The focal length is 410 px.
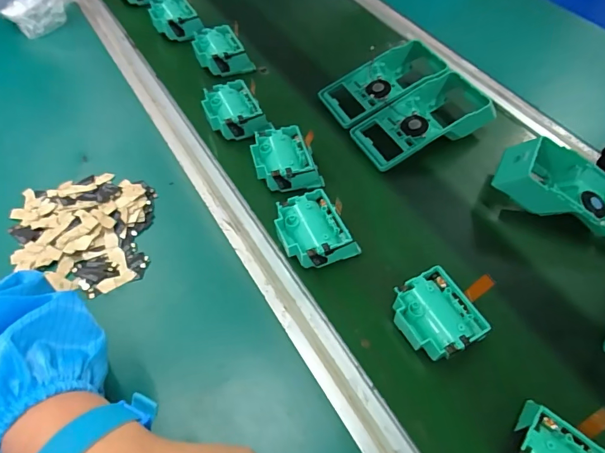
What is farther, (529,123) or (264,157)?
(529,123)

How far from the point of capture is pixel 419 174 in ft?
1.72

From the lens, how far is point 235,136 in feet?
1.74

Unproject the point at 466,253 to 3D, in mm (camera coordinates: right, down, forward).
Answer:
(183, 30, 463)

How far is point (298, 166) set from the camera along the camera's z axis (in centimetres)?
47.5

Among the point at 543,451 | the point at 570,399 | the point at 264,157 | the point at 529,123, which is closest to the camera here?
the point at 543,451

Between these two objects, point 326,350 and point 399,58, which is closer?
point 326,350

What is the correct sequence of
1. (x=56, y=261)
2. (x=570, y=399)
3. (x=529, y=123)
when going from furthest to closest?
(x=529, y=123) → (x=56, y=261) → (x=570, y=399)

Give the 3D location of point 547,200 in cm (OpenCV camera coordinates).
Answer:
(27.4, -3.0, 46.4)

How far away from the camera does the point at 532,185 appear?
463mm

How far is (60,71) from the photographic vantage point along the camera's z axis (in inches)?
25.06

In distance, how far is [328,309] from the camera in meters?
0.42

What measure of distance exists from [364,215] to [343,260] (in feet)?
0.23

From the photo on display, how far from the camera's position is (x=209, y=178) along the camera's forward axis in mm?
504

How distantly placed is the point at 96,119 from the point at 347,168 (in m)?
0.36

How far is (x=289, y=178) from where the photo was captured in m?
0.47

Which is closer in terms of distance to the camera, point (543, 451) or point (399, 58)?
point (543, 451)

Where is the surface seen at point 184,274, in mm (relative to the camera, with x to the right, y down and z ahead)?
(-122, 50, 429)

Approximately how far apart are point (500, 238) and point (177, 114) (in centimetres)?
44.3

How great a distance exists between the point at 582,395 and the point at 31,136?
2.413 feet

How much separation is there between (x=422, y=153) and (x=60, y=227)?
43.5 cm

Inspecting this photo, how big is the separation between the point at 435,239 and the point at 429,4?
29.68 inches

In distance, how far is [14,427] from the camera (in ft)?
0.76
